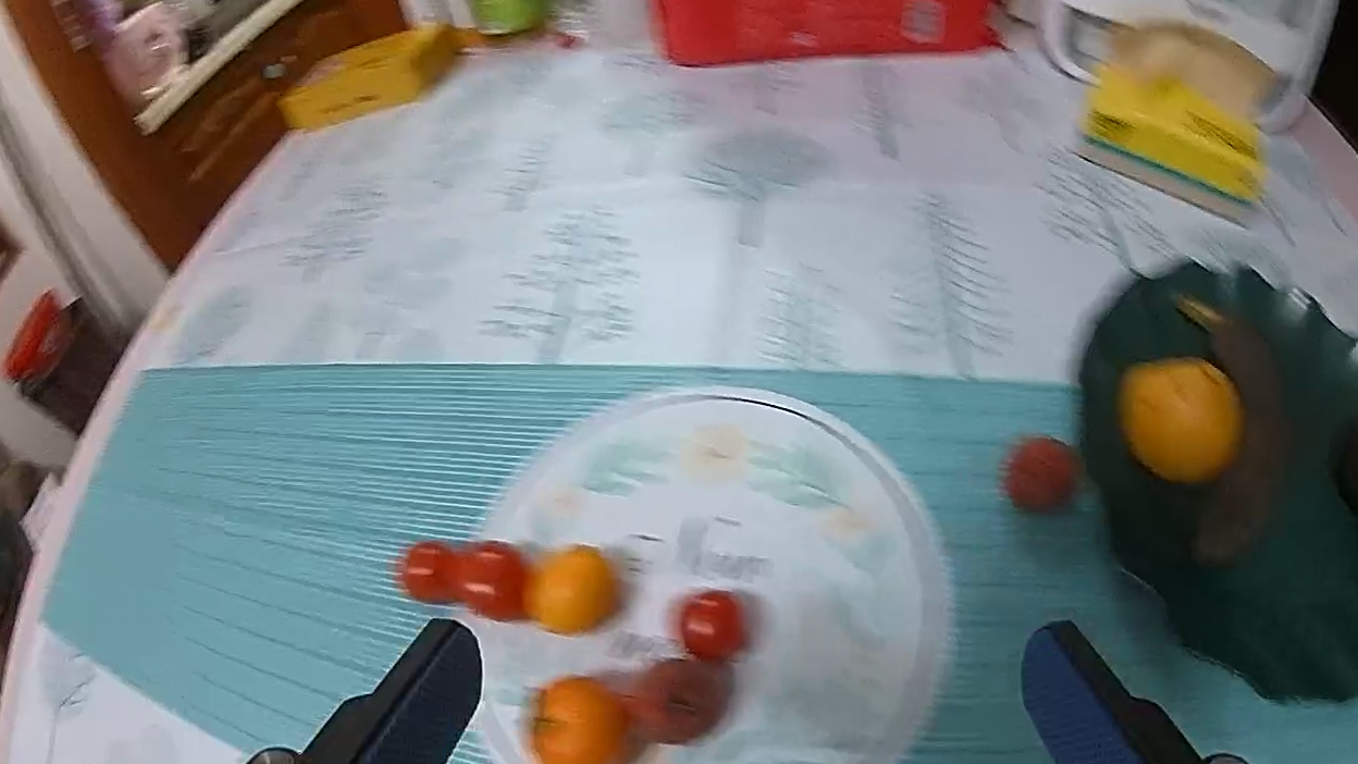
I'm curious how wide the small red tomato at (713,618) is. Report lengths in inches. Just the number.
1.0

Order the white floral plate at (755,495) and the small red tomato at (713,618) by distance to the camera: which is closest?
small red tomato

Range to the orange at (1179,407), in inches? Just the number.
8.9

